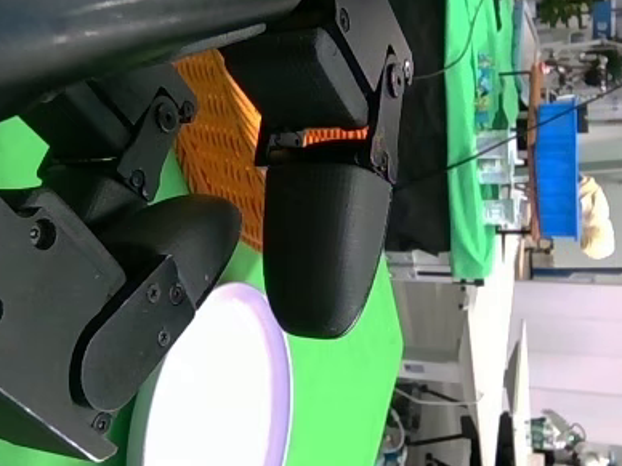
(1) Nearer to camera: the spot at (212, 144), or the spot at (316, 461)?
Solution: That's the spot at (212, 144).
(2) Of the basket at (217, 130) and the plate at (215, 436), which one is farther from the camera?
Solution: The plate is more distant.
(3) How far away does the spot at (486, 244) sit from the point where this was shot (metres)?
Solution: About 1.192 m from the camera.
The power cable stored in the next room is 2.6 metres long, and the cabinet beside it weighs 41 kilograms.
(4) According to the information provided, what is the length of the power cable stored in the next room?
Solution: 2.6 metres
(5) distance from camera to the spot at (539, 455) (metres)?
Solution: 3.031 m, roughly.
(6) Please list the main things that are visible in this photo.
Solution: Robotic fingers, woven basket, white plate, green-covered table, blue container
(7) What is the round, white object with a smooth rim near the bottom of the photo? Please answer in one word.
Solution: Plate
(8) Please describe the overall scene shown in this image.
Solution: Black mechanical gripper fingers extend over a bright green surface that holds an orange woven basket and a pale round plate. The view appears turned on its side, and the background shows a cluttered indoor workspace with tables, cables and a blue container.
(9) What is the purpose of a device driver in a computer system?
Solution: A device driver is software that allows the operating system to communicate with a particular hardware device.
